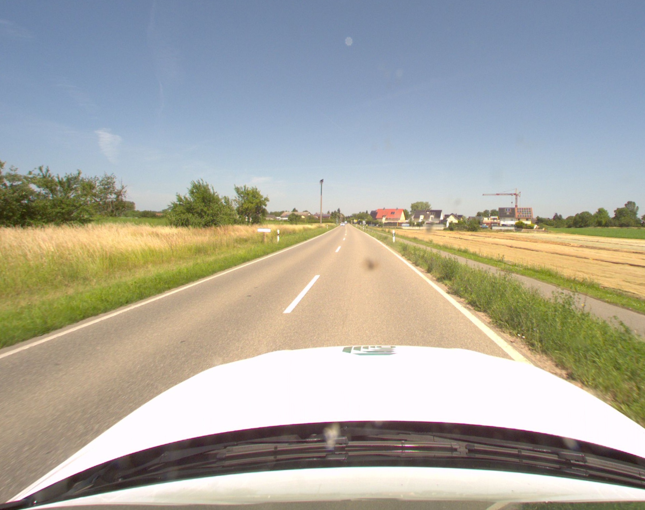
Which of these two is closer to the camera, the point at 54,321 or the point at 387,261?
the point at 54,321

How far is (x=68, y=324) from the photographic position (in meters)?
5.76

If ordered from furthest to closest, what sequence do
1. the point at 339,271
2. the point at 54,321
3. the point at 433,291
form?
the point at 339,271 → the point at 433,291 → the point at 54,321

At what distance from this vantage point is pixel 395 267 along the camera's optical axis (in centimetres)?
1113

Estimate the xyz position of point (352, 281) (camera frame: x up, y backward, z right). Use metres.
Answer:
(-0.67, -8.62, 0.83)

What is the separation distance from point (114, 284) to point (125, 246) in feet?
15.8

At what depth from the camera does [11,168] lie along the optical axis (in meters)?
19.9

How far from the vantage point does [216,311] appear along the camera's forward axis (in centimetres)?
624

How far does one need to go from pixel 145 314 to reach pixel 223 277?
12.4 ft

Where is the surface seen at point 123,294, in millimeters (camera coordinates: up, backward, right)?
(-739, -7193, -3884)

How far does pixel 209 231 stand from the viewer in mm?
28482

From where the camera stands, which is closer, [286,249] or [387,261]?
[387,261]

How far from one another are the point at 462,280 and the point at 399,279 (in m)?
2.05

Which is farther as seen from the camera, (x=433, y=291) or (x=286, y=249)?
(x=286, y=249)

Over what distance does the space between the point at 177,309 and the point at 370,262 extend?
7559 mm

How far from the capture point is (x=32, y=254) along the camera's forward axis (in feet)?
35.1

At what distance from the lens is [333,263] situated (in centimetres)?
1266

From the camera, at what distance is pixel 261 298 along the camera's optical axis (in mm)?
7006

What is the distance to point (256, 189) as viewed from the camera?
42004 mm

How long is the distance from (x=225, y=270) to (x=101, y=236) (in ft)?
20.3

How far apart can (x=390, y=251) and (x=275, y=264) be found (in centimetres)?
712

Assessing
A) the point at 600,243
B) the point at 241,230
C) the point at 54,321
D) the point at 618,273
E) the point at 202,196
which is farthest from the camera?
the point at 600,243

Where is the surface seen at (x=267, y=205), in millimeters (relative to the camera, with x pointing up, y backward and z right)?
(5999, -40659, -6532)
